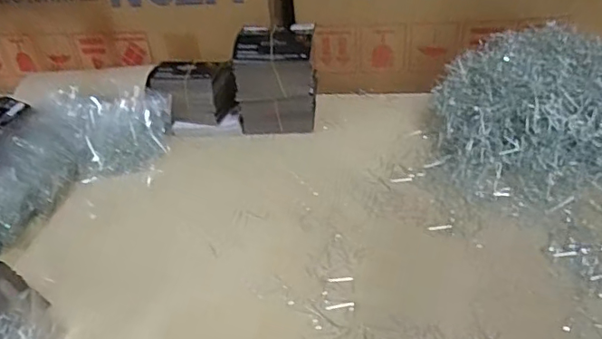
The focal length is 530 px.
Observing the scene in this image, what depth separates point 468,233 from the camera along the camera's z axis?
557 millimetres

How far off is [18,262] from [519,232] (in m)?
0.543

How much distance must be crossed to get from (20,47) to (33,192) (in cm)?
40.6

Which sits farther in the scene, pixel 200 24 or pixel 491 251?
pixel 200 24

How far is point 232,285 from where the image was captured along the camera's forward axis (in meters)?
0.516

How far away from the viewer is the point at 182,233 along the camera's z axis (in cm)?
59.0

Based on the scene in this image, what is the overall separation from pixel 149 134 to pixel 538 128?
18.69 inches

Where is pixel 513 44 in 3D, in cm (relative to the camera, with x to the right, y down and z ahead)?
(23.7, -13.8, 61.7)

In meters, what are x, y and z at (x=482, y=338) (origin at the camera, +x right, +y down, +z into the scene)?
(0.154, 0.143, 0.453)

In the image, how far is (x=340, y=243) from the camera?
0.554 m

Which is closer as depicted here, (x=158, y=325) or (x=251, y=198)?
(x=158, y=325)

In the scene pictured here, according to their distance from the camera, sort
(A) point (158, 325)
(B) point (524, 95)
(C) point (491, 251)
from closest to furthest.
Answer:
(A) point (158, 325)
(C) point (491, 251)
(B) point (524, 95)

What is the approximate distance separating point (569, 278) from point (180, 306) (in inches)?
14.31

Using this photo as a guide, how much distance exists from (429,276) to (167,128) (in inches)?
16.29

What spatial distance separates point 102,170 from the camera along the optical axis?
679 mm

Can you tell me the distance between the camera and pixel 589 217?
0.563 m

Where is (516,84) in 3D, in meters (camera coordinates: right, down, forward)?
(0.236, -0.092, 0.604)

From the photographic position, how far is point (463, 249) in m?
0.540

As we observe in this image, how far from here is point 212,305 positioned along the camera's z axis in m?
0.494

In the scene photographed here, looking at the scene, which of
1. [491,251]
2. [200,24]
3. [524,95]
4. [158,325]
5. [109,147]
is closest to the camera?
[158,325]

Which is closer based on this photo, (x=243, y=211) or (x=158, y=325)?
(x=158, y=325)

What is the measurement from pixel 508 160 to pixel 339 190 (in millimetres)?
190

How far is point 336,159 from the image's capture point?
687 millimetres
